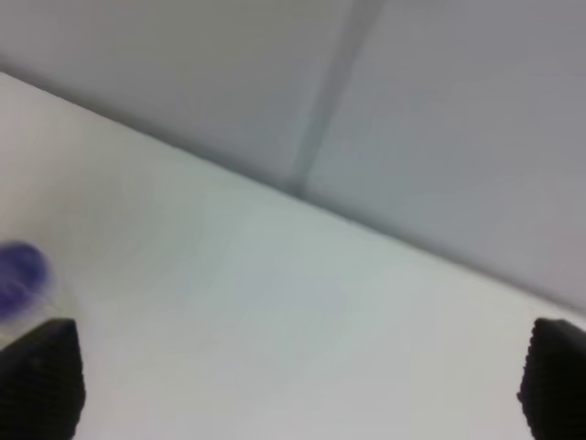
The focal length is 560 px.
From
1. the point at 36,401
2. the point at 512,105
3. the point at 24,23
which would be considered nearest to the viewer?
the point at 36,401

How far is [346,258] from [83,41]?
327 mm

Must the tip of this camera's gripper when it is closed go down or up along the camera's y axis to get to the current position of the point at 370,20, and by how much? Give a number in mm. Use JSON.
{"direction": "up", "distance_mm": 179}

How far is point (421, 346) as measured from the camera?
1.719 feet

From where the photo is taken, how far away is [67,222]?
52.5 cm

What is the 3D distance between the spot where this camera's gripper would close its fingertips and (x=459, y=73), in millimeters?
364

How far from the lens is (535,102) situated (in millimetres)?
431

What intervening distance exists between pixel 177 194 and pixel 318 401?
239 millimetres

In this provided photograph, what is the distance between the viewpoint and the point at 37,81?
0.604 m

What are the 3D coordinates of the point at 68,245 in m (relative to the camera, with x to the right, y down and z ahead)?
(-0.207, 0.022, 0.514)

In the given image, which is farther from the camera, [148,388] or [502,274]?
[502,274]

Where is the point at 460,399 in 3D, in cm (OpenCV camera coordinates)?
(14.9, 16.0, 50.6)

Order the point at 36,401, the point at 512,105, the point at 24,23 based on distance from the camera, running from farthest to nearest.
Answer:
the point at 24,23 > the point at 512,105 > the point at 36,401

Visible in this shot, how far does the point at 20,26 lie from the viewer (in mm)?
546

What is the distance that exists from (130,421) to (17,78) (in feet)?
1.271

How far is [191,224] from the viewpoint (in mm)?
544

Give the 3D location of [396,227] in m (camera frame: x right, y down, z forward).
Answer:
(0.110, 0.008, 0.602)

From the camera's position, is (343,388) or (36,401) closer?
(36,401)

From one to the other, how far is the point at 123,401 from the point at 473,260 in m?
0.379

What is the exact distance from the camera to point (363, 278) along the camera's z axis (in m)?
0.548

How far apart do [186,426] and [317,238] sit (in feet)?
0.696

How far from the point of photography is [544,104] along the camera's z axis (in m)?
0.430

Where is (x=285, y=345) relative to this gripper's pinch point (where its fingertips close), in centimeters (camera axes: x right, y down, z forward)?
(-1.1, 8.2, 38.3)

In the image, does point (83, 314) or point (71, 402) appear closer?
point (71, 402)

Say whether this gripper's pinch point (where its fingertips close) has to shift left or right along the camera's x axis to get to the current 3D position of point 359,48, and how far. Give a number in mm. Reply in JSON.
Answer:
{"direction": "right", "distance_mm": 48}

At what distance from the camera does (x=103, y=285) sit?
1.647 feet

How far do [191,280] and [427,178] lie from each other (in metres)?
0.241
